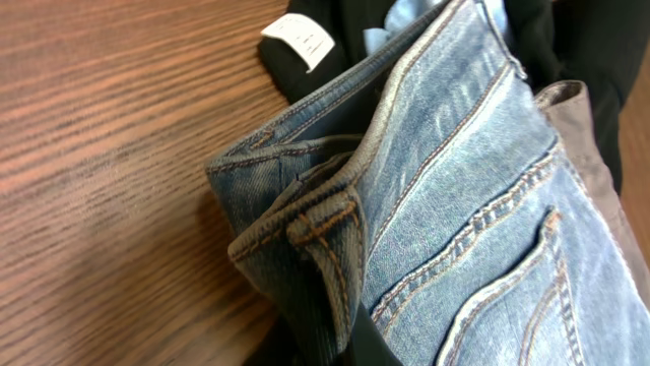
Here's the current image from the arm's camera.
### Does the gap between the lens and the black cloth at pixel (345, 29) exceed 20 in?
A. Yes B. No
B. No

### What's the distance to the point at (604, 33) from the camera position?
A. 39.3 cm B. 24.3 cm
B. 24.3 cm

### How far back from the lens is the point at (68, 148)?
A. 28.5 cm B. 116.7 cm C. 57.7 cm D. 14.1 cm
D. 14.1 cm

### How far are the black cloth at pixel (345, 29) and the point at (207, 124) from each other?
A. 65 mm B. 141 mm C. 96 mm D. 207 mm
C. 96 mm

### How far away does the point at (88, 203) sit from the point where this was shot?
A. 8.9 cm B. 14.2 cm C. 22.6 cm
B. 14.2 cm

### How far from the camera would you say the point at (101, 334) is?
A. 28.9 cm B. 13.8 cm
B. 13.8 cm

